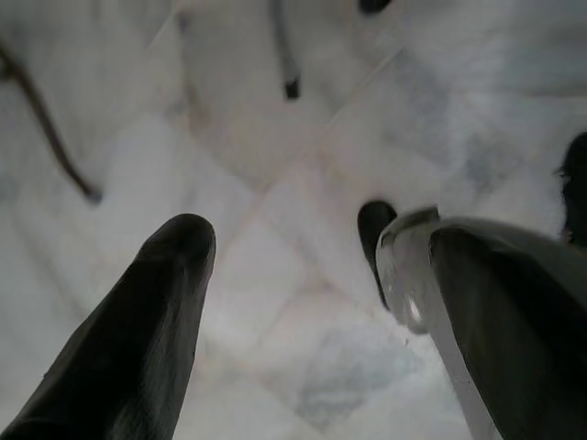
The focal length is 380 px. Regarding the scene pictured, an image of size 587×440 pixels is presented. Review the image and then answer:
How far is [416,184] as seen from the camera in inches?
22.95

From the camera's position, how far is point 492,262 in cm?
7.3

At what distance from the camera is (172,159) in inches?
24.80

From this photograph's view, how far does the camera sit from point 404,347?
61.8cm

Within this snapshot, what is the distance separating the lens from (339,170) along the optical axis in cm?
59.4

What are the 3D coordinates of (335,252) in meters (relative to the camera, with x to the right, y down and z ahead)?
(0.064, 0.055, 0.614)

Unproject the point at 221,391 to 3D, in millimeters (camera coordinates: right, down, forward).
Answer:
(-137, 317, 681)

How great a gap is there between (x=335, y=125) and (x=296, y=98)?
0.073 metres

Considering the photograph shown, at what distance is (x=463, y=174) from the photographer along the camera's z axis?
0.572 meters

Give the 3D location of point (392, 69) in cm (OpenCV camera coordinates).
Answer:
(14.5, -22.7, 56.2)

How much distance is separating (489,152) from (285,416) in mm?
562

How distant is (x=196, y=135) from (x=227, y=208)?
5.18 inches

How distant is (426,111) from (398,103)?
0.142ft

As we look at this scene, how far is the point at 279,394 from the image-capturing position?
0.662m

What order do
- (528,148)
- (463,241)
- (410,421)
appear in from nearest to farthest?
(463,241) → (528,148) → (410,421)

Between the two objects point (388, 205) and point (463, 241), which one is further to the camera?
point (388, 205)

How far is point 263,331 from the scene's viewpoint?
651 millimetres

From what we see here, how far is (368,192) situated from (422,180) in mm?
85

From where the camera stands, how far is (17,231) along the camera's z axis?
2.360 ft

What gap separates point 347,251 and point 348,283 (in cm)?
5.4

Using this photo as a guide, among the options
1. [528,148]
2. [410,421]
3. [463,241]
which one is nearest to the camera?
[463,241]

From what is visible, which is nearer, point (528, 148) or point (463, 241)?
point (463, 241)

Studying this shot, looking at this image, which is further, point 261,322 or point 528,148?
point 261,322
